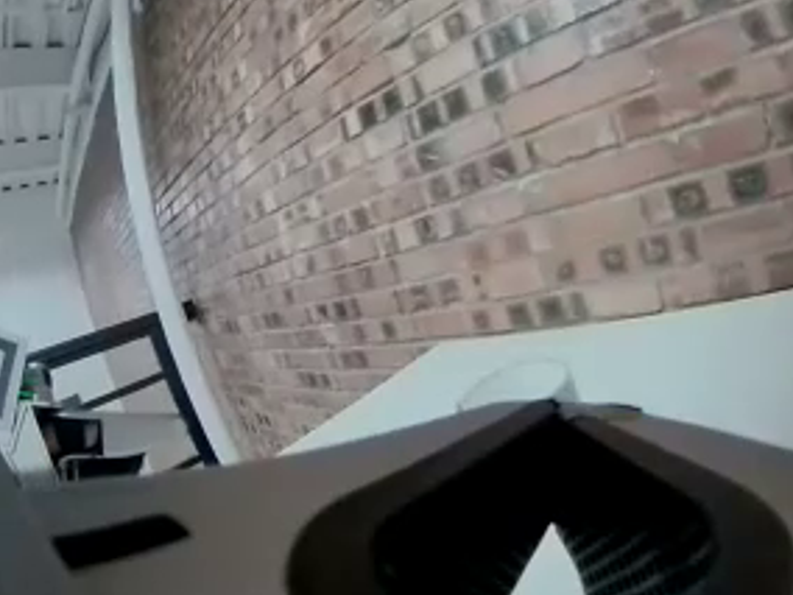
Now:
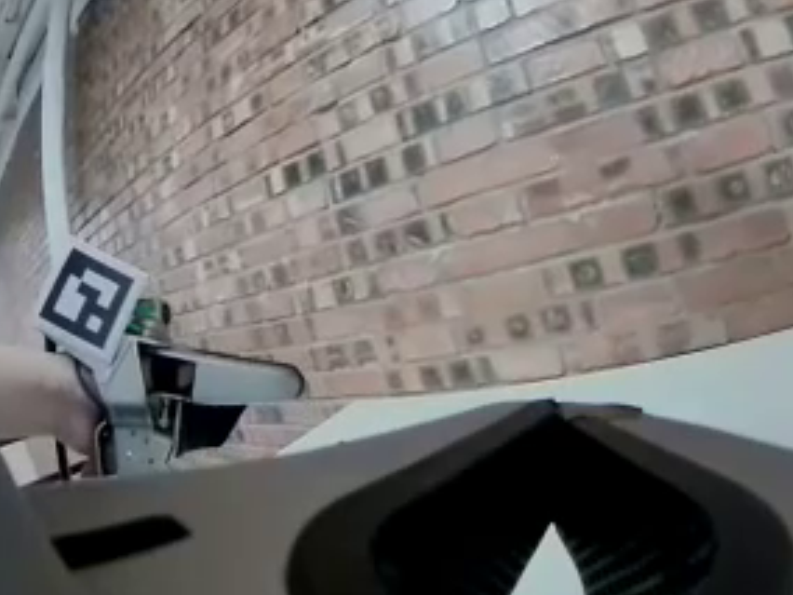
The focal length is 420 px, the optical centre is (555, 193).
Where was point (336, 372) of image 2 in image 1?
[421, 314]
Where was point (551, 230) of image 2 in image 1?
[649, 152]
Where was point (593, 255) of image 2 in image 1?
[696, 178]
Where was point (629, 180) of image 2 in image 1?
[735, 93]
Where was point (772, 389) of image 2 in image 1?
out of view
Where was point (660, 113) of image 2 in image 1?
[768, 16]
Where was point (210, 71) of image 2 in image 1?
[277, 22]
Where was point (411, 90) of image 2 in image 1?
[488, 13]
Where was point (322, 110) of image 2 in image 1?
[394, 45]
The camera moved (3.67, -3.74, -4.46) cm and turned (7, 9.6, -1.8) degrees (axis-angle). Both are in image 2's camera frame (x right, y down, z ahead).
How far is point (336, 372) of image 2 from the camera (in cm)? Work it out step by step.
Match in image 1: (421, 314)
Lens distortion: too large to triangulate
Depth by eye ≈ 72.9 cm
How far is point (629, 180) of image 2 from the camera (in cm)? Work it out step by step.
Match in image 1: (735, 93)
Lens distortion: too large to triangulate
Depth by eye ≈ 57.8 cm
